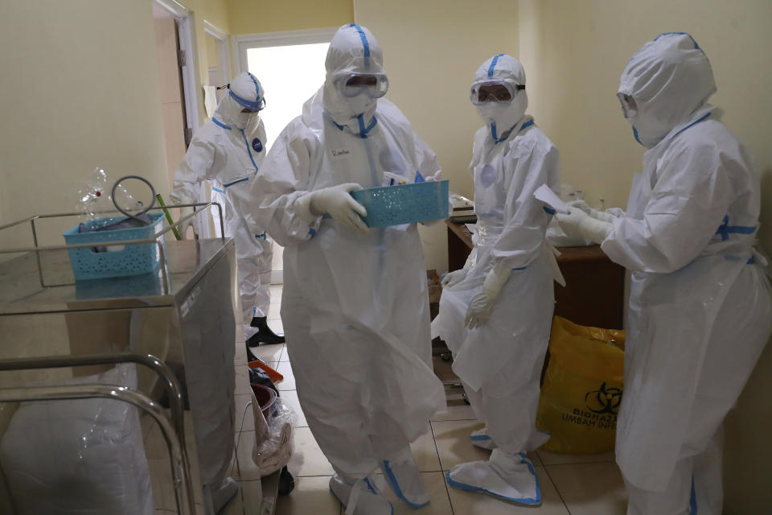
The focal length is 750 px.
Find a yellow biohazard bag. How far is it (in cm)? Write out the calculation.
Location: (581, 389)
Edges: (575, 453), (588, 327)
Size in the image = √((588 - 575)² + (453 - 327)²) = 127 px
Actual size ≈ 48.8 cm
Depth = focal length · actual size / size in the image = 750 · 48.8 / 127 = 288.2 cm
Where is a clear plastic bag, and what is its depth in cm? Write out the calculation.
Location: (273, 436)
Edges: (267, 475), (277, 397)
Size in the image = √((277 - 267)² + (475 - 397)²) = 79 px
Actual size ≈ 27.0 cm
Depth = focal length · actual size / size in the image = 750 · 27.0 / 79 = 256.3 cm
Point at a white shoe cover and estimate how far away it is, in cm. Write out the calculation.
Location: (499, 478)
Edges: (448, 472), (538, 483)
Size in the image = √((538 - 448)² + (483 - 472)²) = 91 px
Actual size ≈ 33.5 cm
Depth = focal length · actual size / size in the image = 750 · 33.5 / 91 = 276.1 cm
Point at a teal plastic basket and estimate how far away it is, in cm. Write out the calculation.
Location: (404, 203)
Edges: (355, 199), (447, 199)
Size in the image = 447 - 355 = 92 px
Actual size ≈ 28.3 cm
Depth = focal length · actual size / size in the image = 750 · 28.3 / 92 = 230.7 cm
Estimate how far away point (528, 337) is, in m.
2.683
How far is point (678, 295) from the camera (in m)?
2.213
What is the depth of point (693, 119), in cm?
217.1
